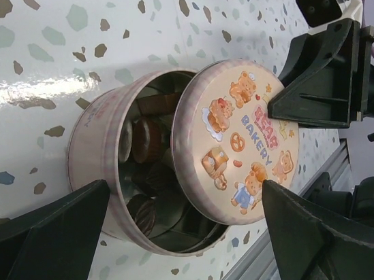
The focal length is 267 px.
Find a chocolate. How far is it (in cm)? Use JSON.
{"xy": [146, 139], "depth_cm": 20.3}
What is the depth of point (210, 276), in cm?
29.2
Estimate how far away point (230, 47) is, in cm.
35.0
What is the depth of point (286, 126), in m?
0.22
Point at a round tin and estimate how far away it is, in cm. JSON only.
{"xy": [88, 159], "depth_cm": 16.1}
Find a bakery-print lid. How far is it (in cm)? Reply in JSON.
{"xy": [238, 143], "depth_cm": 18.8}
